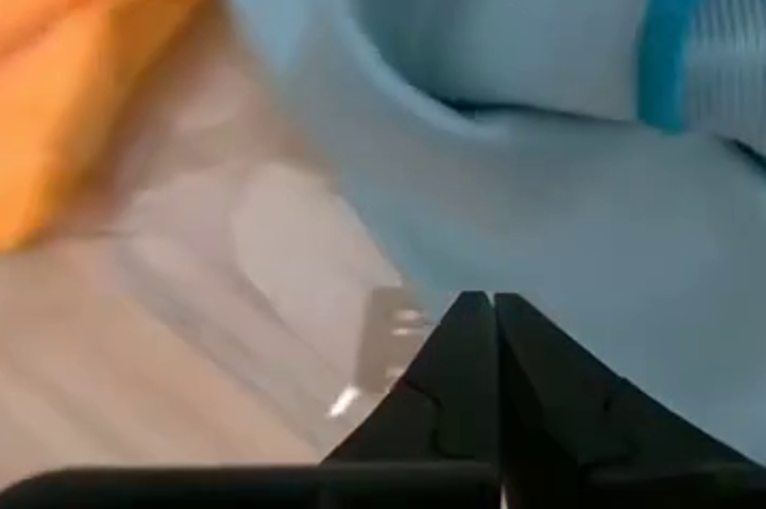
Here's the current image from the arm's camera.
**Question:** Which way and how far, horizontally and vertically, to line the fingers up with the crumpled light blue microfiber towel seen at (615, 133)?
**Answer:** right by 0.023 m and up by 0.022 m

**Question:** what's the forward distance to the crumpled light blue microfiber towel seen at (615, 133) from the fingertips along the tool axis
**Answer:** approximately 0.028 m

